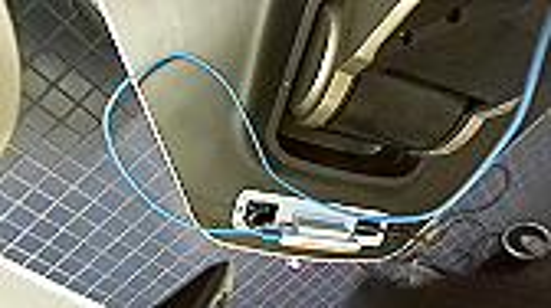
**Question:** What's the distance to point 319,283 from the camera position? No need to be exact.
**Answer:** around 914 millimetres

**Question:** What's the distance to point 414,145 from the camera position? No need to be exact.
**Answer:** around 310 millimetres

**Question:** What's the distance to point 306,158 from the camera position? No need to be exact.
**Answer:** around 342 millimetres

